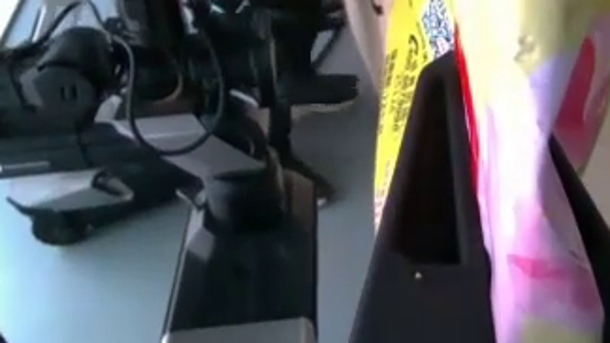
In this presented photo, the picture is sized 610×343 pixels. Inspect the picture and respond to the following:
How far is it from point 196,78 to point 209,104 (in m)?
0.029

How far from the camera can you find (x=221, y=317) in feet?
2.233

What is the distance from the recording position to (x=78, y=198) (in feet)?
6.492

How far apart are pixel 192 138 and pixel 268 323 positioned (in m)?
0.202

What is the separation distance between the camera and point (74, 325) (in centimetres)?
191.0

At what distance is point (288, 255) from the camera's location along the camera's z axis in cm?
71.6

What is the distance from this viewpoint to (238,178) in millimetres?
695

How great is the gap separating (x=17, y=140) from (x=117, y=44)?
0.158 metres

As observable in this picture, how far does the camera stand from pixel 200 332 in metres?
0.670

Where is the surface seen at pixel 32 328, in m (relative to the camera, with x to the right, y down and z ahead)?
(-0.752, 0.435, 1.949)

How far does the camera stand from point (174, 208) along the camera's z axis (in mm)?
2116

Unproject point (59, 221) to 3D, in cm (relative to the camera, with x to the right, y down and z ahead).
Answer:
(-75.5, 14.6, 212.0)

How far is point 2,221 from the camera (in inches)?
92.05

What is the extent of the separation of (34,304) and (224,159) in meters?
1.569
